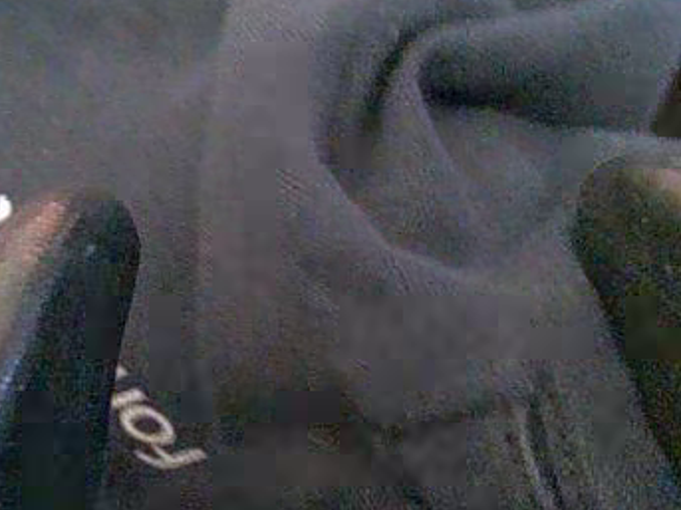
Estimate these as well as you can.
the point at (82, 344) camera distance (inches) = 3.0
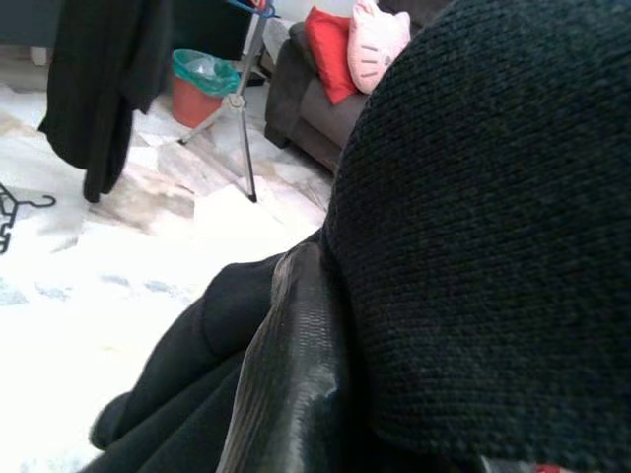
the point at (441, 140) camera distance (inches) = 2.2
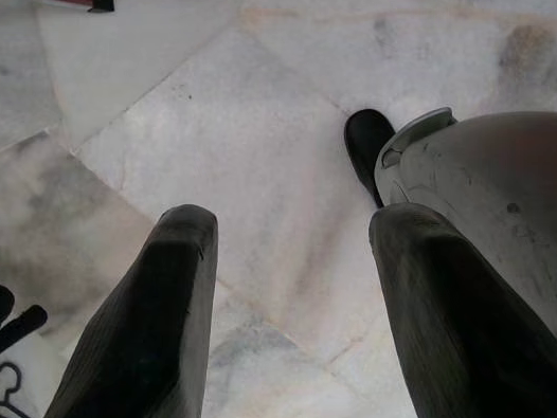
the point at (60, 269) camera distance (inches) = 27.3
